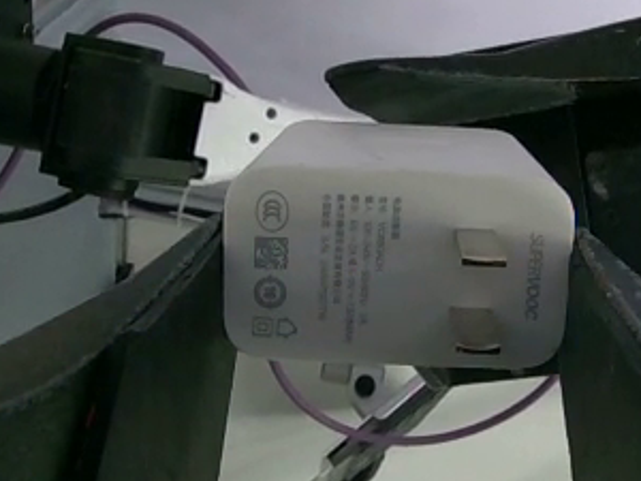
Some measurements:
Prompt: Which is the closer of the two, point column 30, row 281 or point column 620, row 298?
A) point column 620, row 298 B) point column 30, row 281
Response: A

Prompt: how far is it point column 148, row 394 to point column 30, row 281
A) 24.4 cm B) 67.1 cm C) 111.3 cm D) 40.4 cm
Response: B

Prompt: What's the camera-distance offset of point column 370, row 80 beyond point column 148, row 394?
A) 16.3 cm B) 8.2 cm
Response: B

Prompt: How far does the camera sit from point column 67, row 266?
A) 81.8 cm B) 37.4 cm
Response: A

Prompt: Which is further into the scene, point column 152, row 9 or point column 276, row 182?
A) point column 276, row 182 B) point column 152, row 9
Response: B

